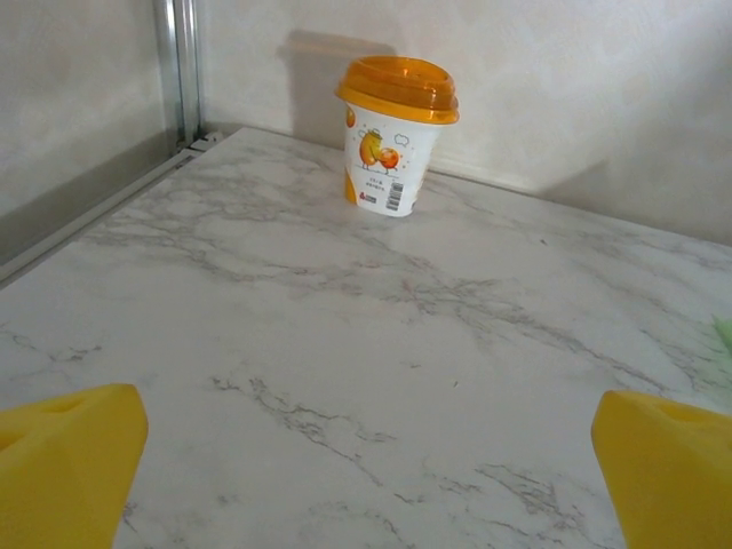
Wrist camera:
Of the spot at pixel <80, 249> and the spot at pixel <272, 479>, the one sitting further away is the spot at pixel <80, 249>.
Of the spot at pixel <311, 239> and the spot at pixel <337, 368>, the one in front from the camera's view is the spot at pixel <337, 368>.
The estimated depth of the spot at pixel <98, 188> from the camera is 423 mm.
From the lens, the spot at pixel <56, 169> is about 372 mm away.
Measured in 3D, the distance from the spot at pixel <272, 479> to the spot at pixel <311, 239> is 192 mm.
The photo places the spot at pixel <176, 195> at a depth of 371 mm.
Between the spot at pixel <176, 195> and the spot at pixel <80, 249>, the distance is 94 mm.
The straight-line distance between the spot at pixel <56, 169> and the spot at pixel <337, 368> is 306 mm.
